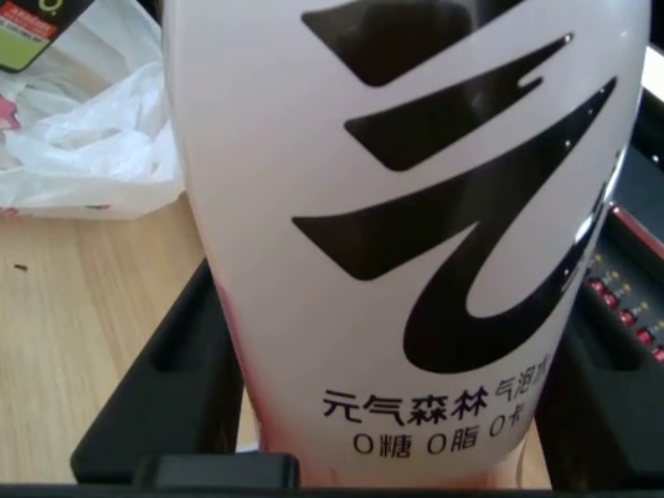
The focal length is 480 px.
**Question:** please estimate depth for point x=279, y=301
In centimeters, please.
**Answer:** 6.8 cm or so.

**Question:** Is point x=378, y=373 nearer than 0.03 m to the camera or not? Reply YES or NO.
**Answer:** NO.

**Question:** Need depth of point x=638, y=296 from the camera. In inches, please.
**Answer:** 69.2 in.

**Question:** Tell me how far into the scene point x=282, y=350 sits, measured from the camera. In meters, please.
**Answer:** Around 0.072 m.

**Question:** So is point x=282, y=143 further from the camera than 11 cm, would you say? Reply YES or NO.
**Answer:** NO.

